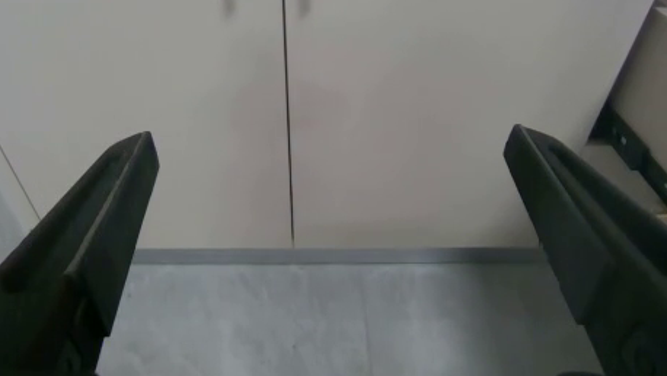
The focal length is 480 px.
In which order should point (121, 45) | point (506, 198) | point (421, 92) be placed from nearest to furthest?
point (121, 45), point (421, 92), point (506, 198)

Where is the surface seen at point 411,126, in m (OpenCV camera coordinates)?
(0.099, -0.081, 0.625)

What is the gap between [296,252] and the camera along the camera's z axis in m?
0.859

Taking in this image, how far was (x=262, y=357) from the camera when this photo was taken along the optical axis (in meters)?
0.763

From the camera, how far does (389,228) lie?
763mm

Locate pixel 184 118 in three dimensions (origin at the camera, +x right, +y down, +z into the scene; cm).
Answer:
(-19.4, -8.9, 59.6)

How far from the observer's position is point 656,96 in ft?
1.805

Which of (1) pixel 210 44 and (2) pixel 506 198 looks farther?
(2) pixel 506 198

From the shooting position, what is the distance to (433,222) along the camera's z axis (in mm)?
756

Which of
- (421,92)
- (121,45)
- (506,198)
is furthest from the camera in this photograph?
(506,198)

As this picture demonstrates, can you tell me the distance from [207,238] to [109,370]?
25.7 centimetres

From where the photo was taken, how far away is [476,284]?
879mm

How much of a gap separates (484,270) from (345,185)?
1.206 feet

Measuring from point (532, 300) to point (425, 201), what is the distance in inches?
12.12

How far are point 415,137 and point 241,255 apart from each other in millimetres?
406

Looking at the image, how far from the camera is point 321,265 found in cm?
88.7

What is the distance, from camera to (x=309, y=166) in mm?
665

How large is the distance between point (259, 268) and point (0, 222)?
42.5 cm

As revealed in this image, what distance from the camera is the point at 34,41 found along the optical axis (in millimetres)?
511

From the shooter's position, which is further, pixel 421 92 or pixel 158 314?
pixel 158 314

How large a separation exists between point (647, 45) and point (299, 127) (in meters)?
0.419

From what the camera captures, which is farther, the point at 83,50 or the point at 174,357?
the point at 174,357

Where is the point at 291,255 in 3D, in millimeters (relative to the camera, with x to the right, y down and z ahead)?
(-79, 124, 870)
